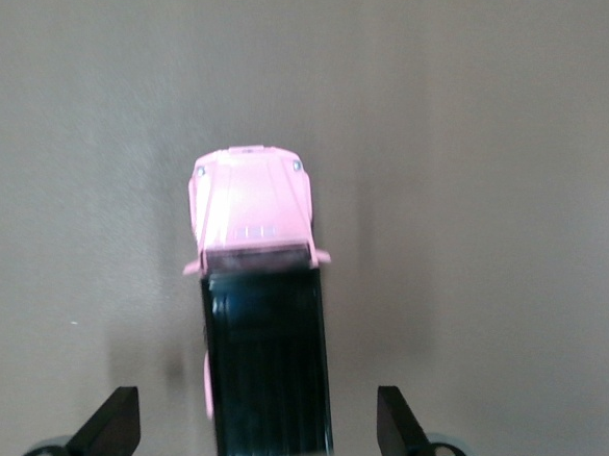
The camera sees the tiny pale pink jeep toy located at <258, 259> at a depth of 5.7 inches.
Aligning the fingers with the tiny pale pink jeep toy located at <258, 259>, as seen in the wrist camera, takes a vertical move of 2.2 inches up.
